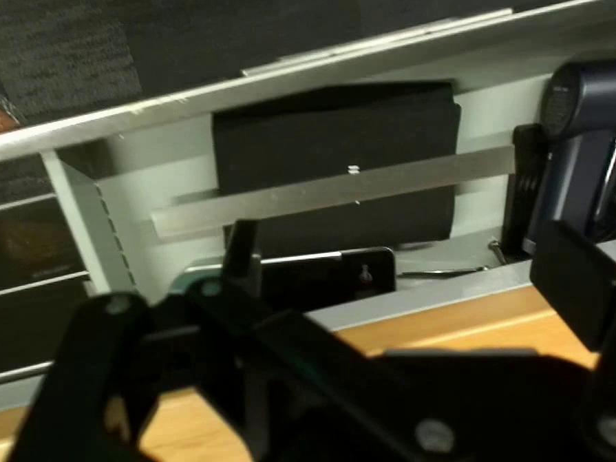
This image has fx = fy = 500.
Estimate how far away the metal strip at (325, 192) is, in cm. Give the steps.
True size ≈ 34.3 cm
Edges: (155, 224), (513, 158)
Size in pixels = √((513 - 155)² + (224 - 158)²) = 364 px
Distance from the camera = focal length × true size / size in pixels = 500 × 34.3 / 364 = 47.1 cm
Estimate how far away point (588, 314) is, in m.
0.132
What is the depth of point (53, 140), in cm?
36.9
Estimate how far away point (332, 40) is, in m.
1.254
